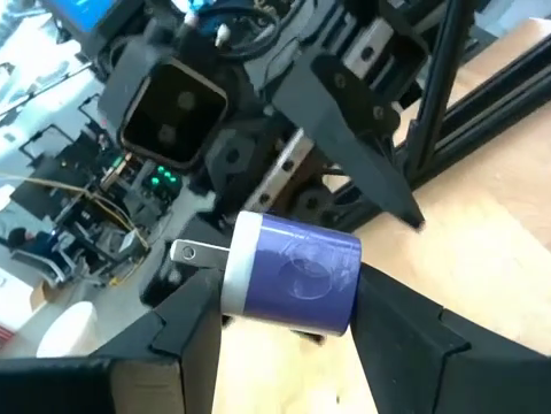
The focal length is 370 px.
Comparing how far the point at (215, 311) and the point at (287, 398) are from the camera, the farther is the point at (287, 398).
Looking at the point at (179, 332) and the point at (88, 184), the camera sits closer to the point at (179, 332).
Seen from the camera, the point at (271, 303) lies at a depth of 9.9 centimetres.
